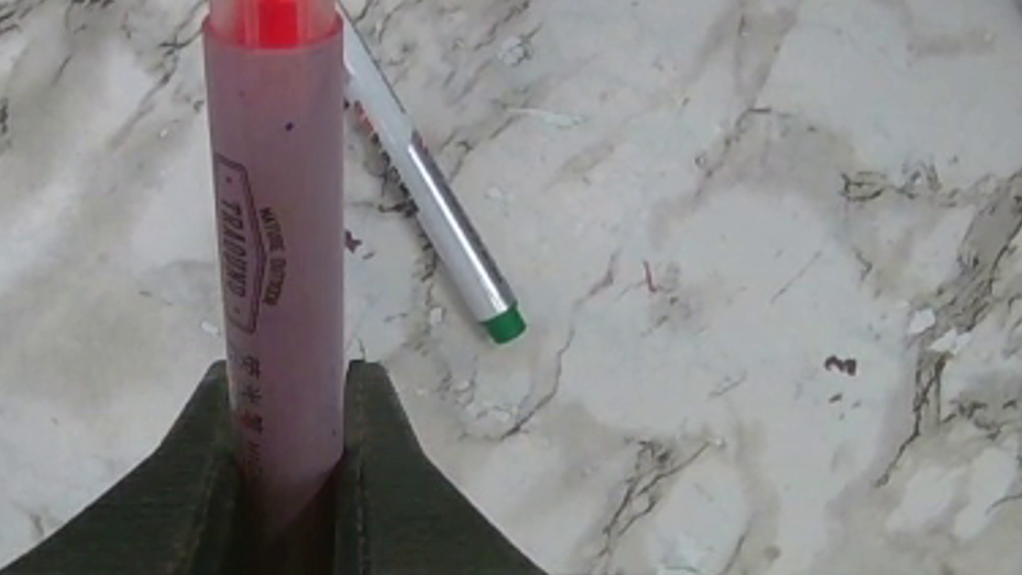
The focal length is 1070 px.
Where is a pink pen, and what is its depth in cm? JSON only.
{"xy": [276, 69], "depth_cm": 8.1}
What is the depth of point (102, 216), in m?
0.246
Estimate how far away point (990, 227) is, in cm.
28.7
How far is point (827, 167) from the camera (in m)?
0.277
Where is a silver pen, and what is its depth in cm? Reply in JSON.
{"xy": [483, 287], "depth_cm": 25.5}
